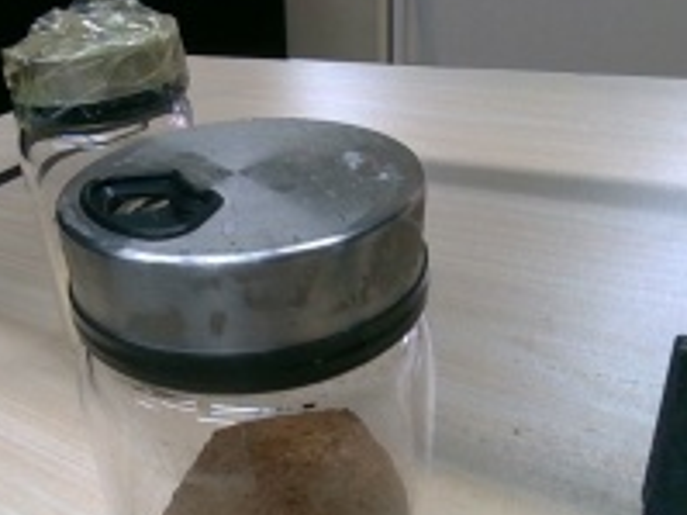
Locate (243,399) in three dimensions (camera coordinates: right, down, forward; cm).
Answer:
(-1.3, 1.9, 9.9)

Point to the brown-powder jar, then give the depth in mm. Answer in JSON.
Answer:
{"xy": [250, 426], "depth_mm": 102}

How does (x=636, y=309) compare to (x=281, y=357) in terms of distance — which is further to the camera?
(x=636, y=309)

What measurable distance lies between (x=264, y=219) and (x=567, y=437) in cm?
15.4

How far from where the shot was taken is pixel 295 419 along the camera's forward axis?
103mm

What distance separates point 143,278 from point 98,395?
0.029 meters

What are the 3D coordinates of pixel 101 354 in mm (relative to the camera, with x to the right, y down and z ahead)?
(-35, 14, 103)

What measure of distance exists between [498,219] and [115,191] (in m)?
0.262

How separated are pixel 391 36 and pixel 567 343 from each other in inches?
65.31

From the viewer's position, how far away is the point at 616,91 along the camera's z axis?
51.8 cm

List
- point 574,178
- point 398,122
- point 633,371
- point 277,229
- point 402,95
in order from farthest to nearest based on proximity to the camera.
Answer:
point 402,95, point 398,122, point 574,178, point 633,371, point 277,229

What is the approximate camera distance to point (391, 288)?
0.340ft

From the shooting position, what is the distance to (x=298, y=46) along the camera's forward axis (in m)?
1.965

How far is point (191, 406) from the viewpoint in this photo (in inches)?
3.93

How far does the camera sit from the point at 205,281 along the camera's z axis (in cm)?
9.0

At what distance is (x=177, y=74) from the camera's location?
9.08 inches

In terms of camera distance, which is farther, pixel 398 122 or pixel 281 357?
pixel 398 122

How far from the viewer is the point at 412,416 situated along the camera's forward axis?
0.120 meters
